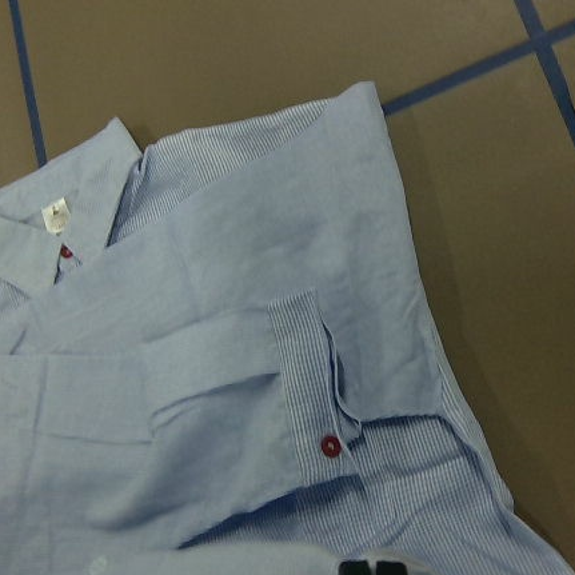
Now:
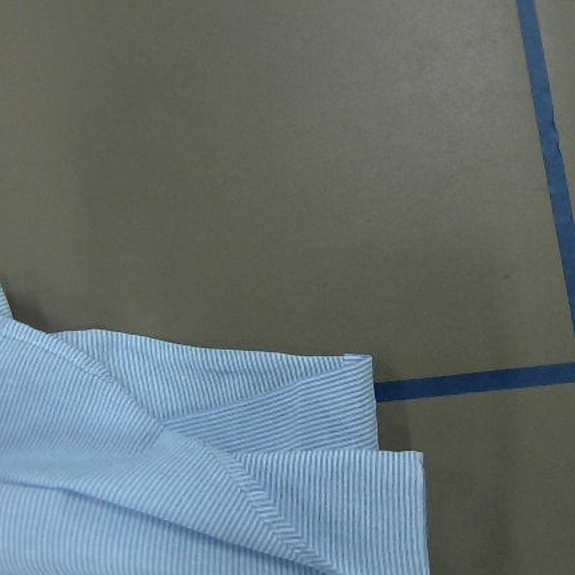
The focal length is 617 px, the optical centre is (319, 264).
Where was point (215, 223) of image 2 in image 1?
[250, 34]
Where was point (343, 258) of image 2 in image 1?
[342, 26]
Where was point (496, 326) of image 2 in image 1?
[462, 34]
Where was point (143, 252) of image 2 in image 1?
[206, 70]
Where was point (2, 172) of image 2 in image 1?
[105, 52]
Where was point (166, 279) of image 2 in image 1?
[225, 82]
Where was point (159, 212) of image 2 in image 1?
[211, 40]
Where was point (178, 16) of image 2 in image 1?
out of view
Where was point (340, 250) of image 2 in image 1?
[339, 21]
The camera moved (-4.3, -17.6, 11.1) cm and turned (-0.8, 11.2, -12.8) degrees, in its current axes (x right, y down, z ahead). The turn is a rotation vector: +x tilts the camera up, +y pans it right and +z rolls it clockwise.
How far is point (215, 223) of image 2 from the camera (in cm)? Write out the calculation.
Same point in image 1: (250, 34)
Lens distortion: small
Corrected for the turn = (250, 34) rotated by (0.8, -11.2, 12.8) degrees = (181, -8)
Shift in y = -8 - 223 = -231 px
Pixels from centre = -8 - 264 = -272 px
Depth = (focal length · move down - pixels from centre · move ahead) / shift = (617 · (-17.6) - (-272) · 11.1) / (-231) = (-10859.2 - (-3019.2)) / (-231) = -7840 / (-231) = 33.9 cm
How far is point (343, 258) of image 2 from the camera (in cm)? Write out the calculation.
Same point in image 1: (342, 26)
Lens distortion: small
Corrected for the turn = (342, 26) rotated by (0.8, -11.2, 12.8) degrees = (275, 13)
Shift in y = 13 - 258 = -245 px
Pixels from centre = 13 - 264 = -251 px
Depth = (focal length · move down - pixels from centre · move ahead) / shift = (617 · (-17.6) - (-251) · 11.1) / (-245) = (-10859.2 - (-2786.1)) / (-245) = -8073.1 / (-245) = 33.0 cm
